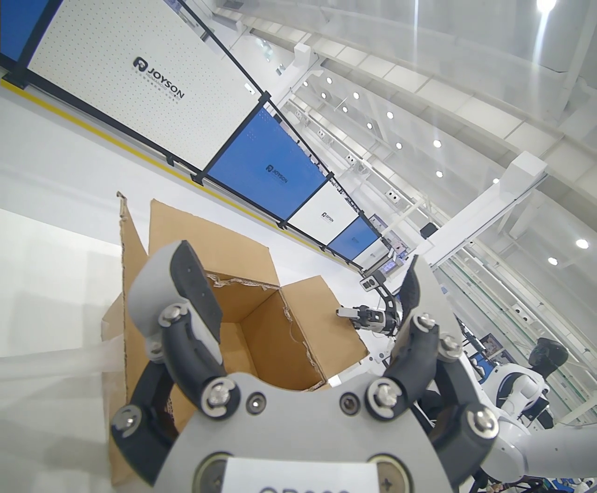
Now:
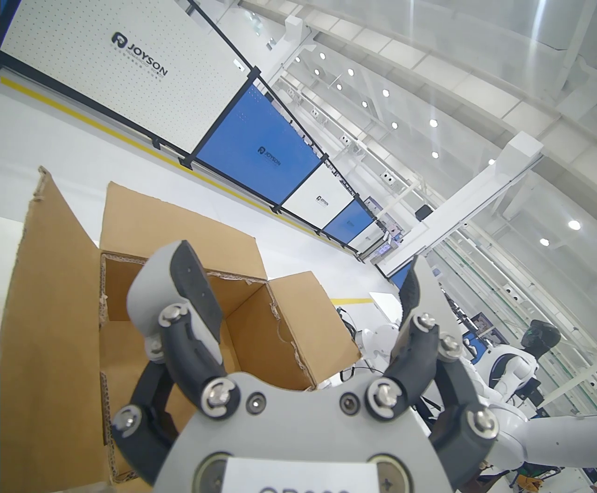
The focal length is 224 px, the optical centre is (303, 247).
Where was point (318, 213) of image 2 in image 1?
[323, 229]
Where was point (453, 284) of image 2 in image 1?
[460, 303]
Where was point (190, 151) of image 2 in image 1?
[202, 168]
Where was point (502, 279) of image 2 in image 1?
[511, 299]
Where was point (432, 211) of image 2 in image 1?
[437, 229]
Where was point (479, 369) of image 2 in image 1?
[485, 388]
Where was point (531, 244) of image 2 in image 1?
[540, 263]
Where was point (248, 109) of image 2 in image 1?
[258, 129]
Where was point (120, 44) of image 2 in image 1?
[141, 68]
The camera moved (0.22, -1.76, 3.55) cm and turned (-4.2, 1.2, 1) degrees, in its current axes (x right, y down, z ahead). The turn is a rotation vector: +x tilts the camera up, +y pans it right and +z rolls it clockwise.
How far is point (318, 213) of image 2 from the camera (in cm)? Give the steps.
Match in image 1: (323, 229)
Lens distortion: small
Without the rotation = (323, 229) rotated by (4.2, -1.2, -1) degrees = (318, 212)
Shift in y = 212 - 213 = -1 px, too small to triangulate
Estimated depth ≈ 422.0 cm
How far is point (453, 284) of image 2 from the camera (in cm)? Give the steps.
Match in image 1: (460, 303)
Lens distortion: small
Without the rotation = (460, 303) rotated by (4.2, -1.2, -1) degrees = (452, 283)
Shift in x = 452 - 453 = -1 px, too small to triangulate
Estimated depth ≈ 828.6 cm
